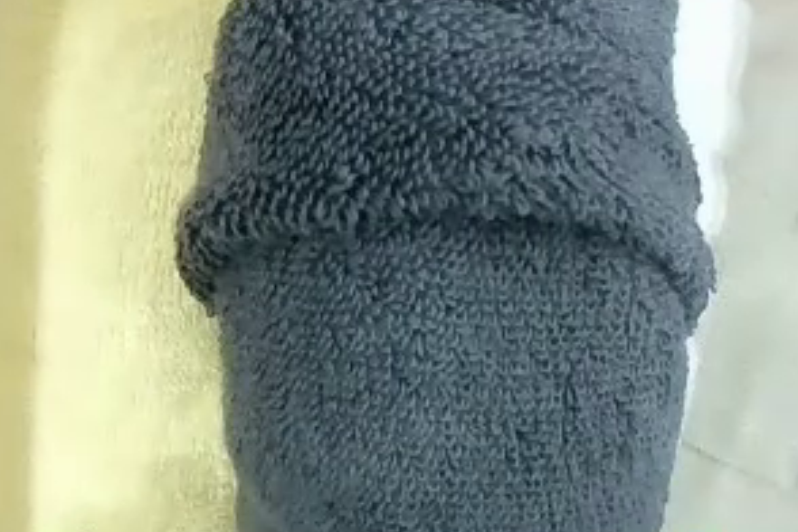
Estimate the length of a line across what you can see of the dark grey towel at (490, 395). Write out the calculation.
Real size ≈ 6.1 cm
Endpoints: (222, 389), (681, 400)
Size in the image = sqrt((681 - 222)^2 + (400 - 389)^2) = 459 px
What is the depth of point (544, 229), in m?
0.11
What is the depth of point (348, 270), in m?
0.12
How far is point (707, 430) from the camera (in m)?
0.26
